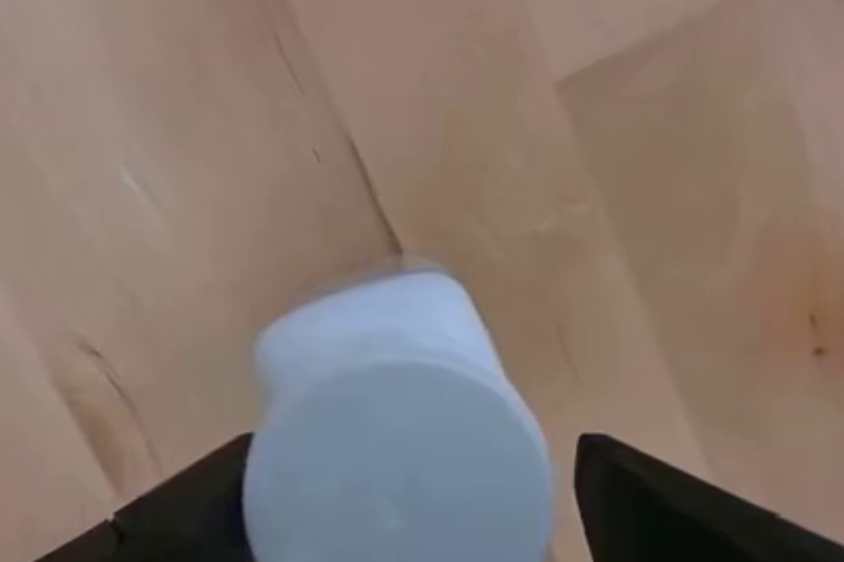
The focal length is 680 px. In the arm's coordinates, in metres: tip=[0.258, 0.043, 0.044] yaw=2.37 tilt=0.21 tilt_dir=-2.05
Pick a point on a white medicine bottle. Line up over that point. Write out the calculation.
White medicine bottle: pixel (397, 510)
Going straight down, the gripper lands at: (432, 457)
Gap right in the image ≈ -0.005 m
Gap up in the image ≈ 0.004 m
Image right, in the arm's axes = (cos(yaw), sin(yaw)) = (cos(2.37), sin(2.37)) = (-0.717, 0.697)
Image up, in the arm's axes = (-sin(yaw), cos(yaw)) = (-0.697, -0.717)
Move = gap right × image right + gap up × image up = -0.005 × (-0.717, 0.697) + 0.004 × (-0.697, -0.717) = (0.001, -0.006) m
Goal = tip + move = (0.258, 0.043) + (0.001, -0.006) = (0.259, 0.037) m
Distance to move = √(0.001² + (-0.006)²) = 0.006 m
Lined up to begin with (within 0.02 m)? 0.006 < 0.02, so yes
